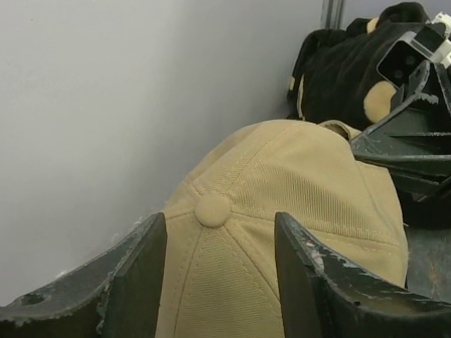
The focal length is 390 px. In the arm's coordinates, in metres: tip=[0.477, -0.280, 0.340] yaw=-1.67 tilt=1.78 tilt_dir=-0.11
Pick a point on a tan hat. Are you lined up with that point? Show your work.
Tan hat: pixel (210, 235)
Where the gripper would land if lowered straight down: (224, 290)
Offset right in the picture ≈ -0.006 m
Offset up in the picture ≈ 0.019 m
Picture right, in the arm's axes = (cos(yaw), sin(yaw)) = (cos(-1.67), sin(-1.67)) = (-0.099, -0.995)
Picture up, in the arm's axes = (-sin(yaw), cos(yaw)) = (0.995, -0.099)
Move = offset right × picture right + offset up × picture up = -0.006 × (-0.099, -0.995) + 0.019 × (0.995, -0.099) = (0.019, 0.004) m
Goal = tip + move = (0.477, -0.280) + (0.019, 0.004) = (0.496, -0.276) m
Length of the move = √(0.019² + 0.004²) = 0.019 m
Lined up (within 0.02 m)? 0.019 < 0.02, so yes
